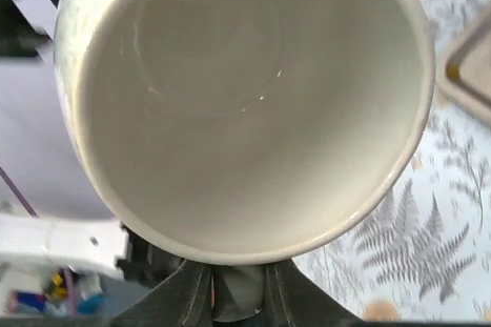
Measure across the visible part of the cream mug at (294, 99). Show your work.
Physical size ≈ 8.1 cm
Edge pixels: (62, 99), (430, 99)
Size in the image = 430 - 62 = 368 px
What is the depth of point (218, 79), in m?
0.14
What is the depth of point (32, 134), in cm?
70.8
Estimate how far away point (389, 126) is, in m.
0.10
